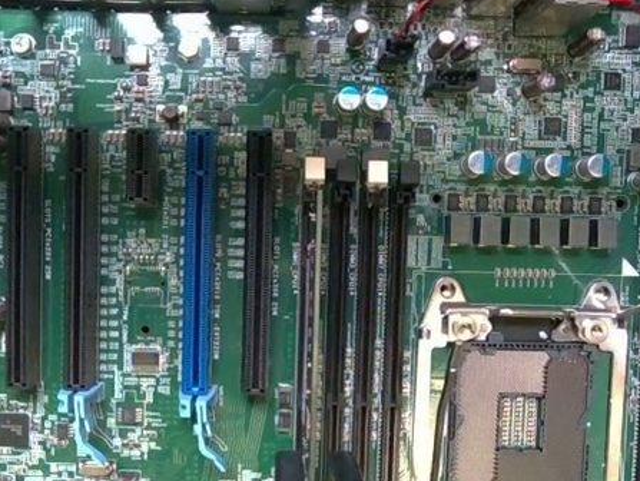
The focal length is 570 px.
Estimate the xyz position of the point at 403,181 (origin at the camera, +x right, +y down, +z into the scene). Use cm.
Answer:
(2.6, -1.9, 18.3)

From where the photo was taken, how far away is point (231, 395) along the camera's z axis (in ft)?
0.652

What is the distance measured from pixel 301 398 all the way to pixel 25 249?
0.110 m

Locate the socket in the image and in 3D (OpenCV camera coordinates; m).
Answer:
(520, 421), at (0.072, 0.065, 0.207)

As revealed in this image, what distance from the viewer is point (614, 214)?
0.210 m

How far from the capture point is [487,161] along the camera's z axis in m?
0.199

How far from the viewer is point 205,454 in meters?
0.182

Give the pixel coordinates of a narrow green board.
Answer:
(317, 338)

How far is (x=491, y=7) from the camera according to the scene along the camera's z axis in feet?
0.651

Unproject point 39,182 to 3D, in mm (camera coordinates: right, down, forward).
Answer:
(-98, -20, 190)

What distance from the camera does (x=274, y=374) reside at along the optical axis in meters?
0.200

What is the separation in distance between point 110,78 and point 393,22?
3.98 inches

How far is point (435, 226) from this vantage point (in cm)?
20.5

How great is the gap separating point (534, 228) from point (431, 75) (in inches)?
2.54

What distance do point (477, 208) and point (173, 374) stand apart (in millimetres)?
123

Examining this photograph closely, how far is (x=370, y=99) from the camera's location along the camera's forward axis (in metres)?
0.194
